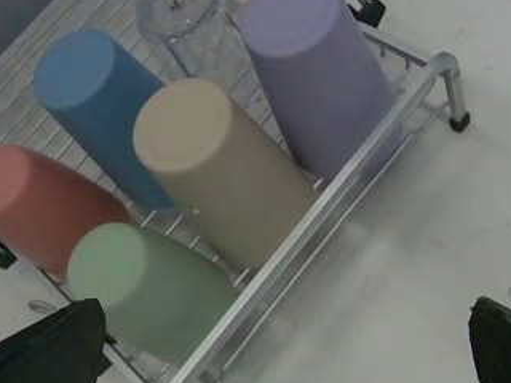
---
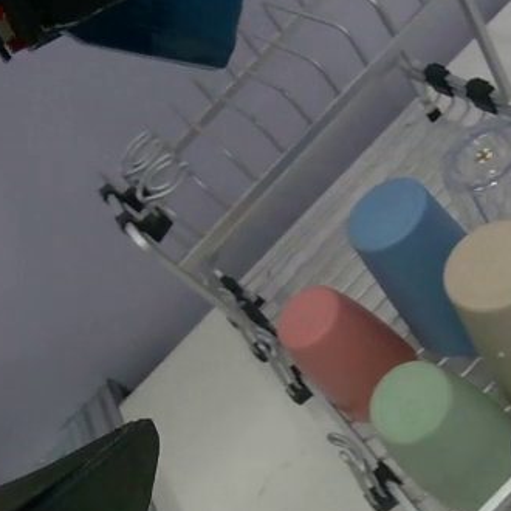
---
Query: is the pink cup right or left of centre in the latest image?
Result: right
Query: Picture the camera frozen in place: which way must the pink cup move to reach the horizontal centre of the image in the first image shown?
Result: right
